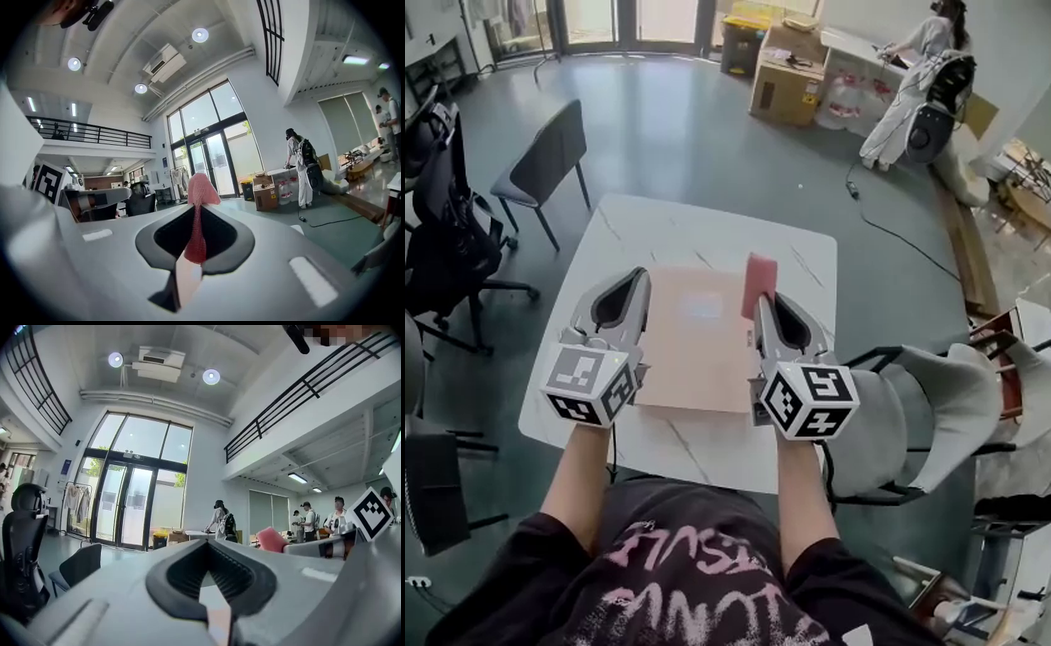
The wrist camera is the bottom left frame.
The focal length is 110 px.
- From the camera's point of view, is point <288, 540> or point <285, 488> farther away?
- Point <285, 488>.
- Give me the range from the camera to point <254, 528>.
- About 349 cm.
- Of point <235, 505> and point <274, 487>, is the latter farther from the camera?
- Yes.
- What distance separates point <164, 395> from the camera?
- About 330 cm.
